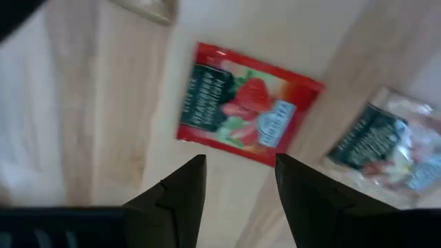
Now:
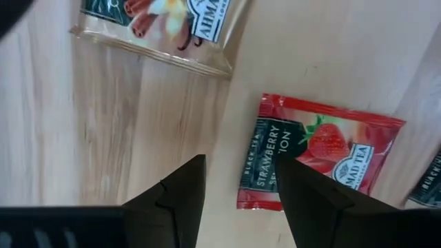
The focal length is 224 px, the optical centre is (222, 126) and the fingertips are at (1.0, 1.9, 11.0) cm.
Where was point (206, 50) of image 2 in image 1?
out of view
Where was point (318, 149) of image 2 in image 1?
[245, 100]
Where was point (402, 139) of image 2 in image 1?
[323, 102]
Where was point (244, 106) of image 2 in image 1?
[184, 51]
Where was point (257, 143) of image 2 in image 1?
[195, 87]
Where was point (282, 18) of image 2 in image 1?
out of view
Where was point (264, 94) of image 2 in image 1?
[202, 44]
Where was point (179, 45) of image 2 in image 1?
out of view
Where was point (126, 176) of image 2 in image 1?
[92, 100]
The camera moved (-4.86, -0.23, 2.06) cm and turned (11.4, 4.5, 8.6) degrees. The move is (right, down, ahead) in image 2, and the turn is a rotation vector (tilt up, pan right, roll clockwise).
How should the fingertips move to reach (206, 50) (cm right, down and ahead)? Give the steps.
Match in image 1: out of view, so can't triangulate
Depth by eye: about 10.2 cm
Right of the camera = (x - centre x) * depth / focal length = (206 - 222) * 10.2 / 224 = -0.7 cm
Down from the camera = (y - centre y) * depth / focal length = (50 - 126) * 10.2 / 224 = -3.5 cm
From the fingertips = (right, down, depth) - fingertips = (-0.7, -3.5, 10.2) - (1.0, 1.9, 11.0) = (-1.7, -5.4, -0.8) cm
Would closing now pinch that exact spot? no
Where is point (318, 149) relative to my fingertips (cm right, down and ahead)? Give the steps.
Match in image 1: (245, 100)
Lens distortion: small
With the camera's turn undone = (245, 100) rotated by (-11.4, -4.5, -8.6) degrees = (227, 143)
Parallax in x = 227 - 318 = -91 px
Pixels from centre = 227 - 222 = 5 px
Depth = (focal length * move right - pixels from centre * move ahead) / parallax = (224 * (-4.86) - 5 * 2.06) / (-91) = (-1088.64 - 10.3) / (-91) = -1098.94 / (-91) = 12.1 cm
Right of the camera = (x - centre x) * depth / focal length = (318 - 222) * 12.1 / 224 = 5.2 cm
Down from the camera = (y - centre y) * depth / focal length = (149 - 126) * 12.1 / 224 = 1.2 cm
From the fingertips = (right, down, depth) - fingertips = (5.2, 1.2, 12.1) - (1.0, 1.9, 11.0) = (4.2, -0.7, 1.1) cm
Would closing now pinch that exact spot? maybe
